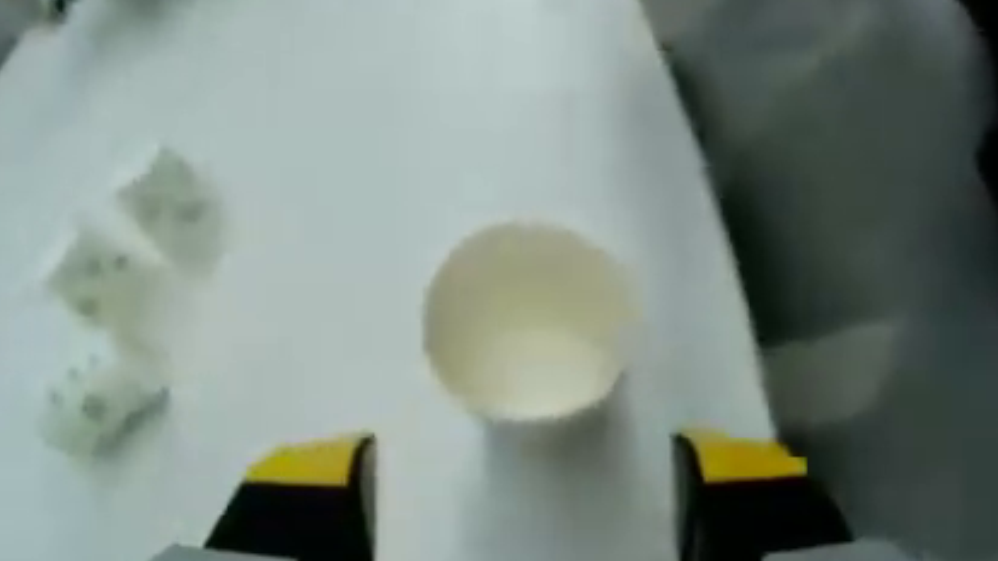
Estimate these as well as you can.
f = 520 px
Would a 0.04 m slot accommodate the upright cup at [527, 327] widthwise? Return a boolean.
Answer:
false
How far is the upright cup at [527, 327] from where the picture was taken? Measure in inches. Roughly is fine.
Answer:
around 6 in
